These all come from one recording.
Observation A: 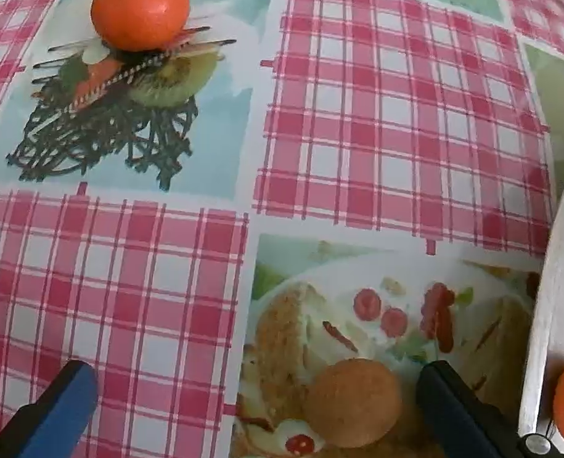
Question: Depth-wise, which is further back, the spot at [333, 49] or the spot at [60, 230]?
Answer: the spot at [333, 49]

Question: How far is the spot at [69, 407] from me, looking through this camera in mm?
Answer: 79 millimetres

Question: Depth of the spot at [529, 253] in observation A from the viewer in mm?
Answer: 124 millimetres

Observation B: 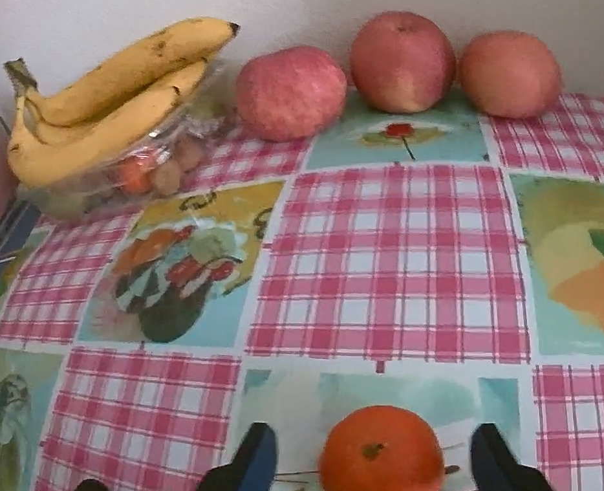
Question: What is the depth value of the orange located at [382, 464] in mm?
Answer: 98 millimetres

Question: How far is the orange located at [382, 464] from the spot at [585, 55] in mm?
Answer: 342 millimetres

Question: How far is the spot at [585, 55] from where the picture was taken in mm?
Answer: 243 millimetres

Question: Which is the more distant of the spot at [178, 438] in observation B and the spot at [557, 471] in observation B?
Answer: the spot at [178, 438] in observation B

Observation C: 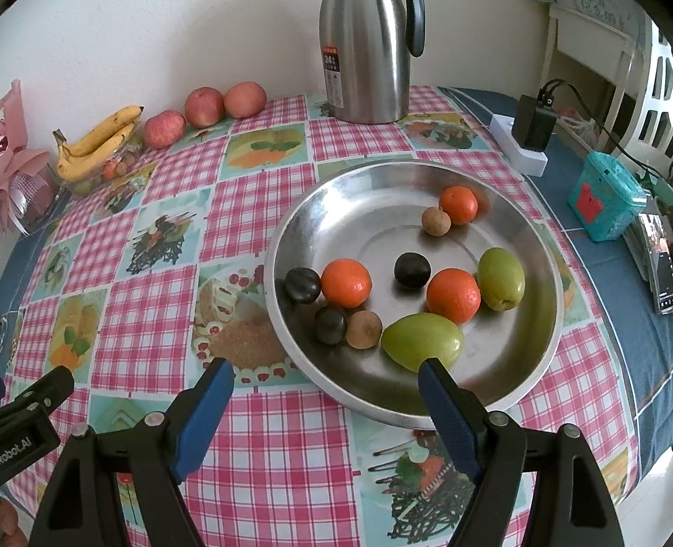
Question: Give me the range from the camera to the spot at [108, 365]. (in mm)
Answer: 196 millimetres

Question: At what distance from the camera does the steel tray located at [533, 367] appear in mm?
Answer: 145 millimetres

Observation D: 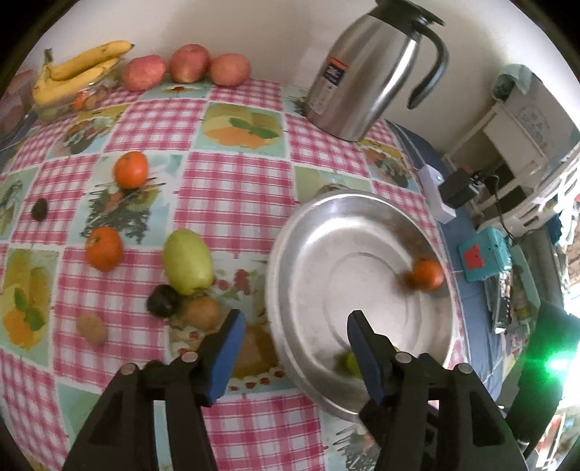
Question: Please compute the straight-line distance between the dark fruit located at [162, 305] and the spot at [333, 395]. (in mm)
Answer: 148 millimetres

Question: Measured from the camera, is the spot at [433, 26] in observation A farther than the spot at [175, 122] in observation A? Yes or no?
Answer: yes

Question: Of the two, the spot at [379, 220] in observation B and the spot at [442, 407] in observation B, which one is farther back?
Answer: the spot at [379, 220] in observation B

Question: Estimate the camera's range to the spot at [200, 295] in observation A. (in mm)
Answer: 115 millimetres

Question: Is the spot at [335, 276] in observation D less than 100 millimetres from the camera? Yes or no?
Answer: no

